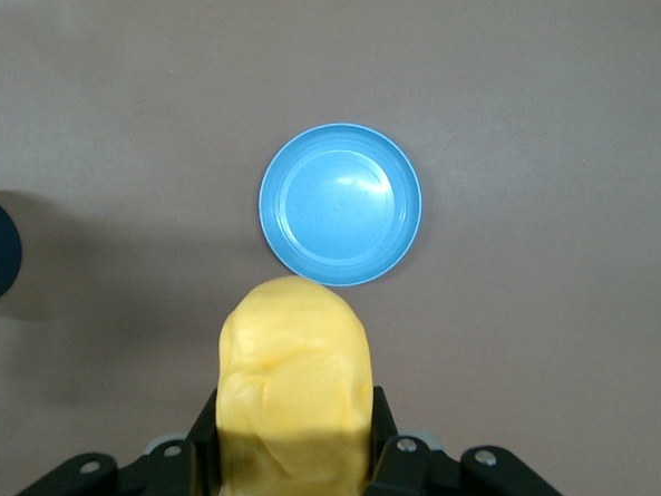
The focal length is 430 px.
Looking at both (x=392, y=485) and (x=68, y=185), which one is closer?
(x=392, y=485)

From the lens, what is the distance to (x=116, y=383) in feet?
1.948

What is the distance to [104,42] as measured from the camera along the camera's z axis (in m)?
0.541

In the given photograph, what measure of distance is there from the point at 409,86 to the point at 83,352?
56.3 cm

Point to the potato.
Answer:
[292,395]

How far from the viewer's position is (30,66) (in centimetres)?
54.8

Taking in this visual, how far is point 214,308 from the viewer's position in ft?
1.884

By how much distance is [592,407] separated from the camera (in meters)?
0.566

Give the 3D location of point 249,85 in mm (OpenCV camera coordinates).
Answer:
(-102, -204, 539)

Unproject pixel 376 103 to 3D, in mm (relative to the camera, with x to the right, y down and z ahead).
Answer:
(56, -180, 535)

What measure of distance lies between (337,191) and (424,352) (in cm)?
24.0

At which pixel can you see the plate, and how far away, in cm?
[341, 204], 54.4 cm

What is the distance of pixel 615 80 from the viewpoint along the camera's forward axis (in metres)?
0.519

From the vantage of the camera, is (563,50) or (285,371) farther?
(563,50)

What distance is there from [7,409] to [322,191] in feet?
1.800

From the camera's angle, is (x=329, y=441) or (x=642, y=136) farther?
(x=642, y=136)

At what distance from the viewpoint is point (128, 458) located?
605 mm

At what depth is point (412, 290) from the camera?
0.559 m

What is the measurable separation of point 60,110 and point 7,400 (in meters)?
0.415
